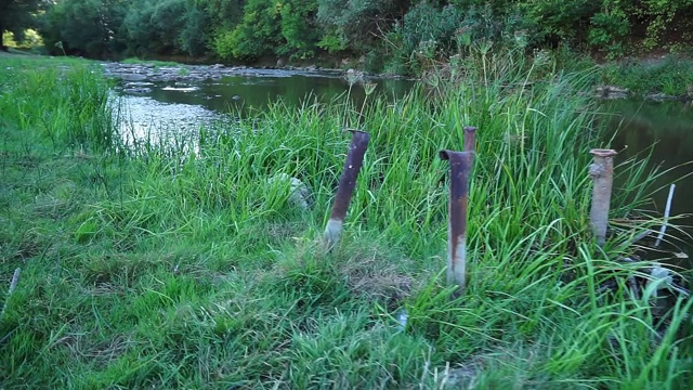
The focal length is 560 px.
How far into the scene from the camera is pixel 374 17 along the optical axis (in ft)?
66.9

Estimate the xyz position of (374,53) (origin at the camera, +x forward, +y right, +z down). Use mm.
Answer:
(20359, 1003, -5131)

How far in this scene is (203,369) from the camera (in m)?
2.07

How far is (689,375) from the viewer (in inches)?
79.0

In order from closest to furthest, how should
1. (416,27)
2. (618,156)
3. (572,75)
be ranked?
1. (572,75)
2. (618,156)
3. (416,27)

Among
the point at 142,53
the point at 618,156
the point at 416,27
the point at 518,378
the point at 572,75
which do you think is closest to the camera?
the point at 518,378

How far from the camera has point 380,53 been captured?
797 inches

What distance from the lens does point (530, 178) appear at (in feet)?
11.8

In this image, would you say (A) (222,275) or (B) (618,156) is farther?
(B) (618,156)

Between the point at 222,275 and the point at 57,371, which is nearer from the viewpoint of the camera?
the point at 57,371

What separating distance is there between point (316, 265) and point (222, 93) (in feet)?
36.7

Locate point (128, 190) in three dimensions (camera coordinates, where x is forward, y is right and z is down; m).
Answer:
(4.06, -1.58, -0.04)

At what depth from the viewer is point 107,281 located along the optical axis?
109 inches

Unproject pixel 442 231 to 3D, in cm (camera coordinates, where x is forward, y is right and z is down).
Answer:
(329, 56, 21)

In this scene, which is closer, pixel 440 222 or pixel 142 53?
pixel 440 222

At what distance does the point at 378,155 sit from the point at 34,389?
9.99 feet

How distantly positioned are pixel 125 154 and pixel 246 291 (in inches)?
127

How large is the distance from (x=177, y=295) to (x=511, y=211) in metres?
2.01

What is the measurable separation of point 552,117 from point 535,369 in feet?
8.64

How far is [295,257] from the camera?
8.68 feet

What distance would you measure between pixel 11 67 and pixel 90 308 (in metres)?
10.9

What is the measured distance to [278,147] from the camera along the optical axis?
458 centimetres

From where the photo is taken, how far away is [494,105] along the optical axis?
14.0 feet
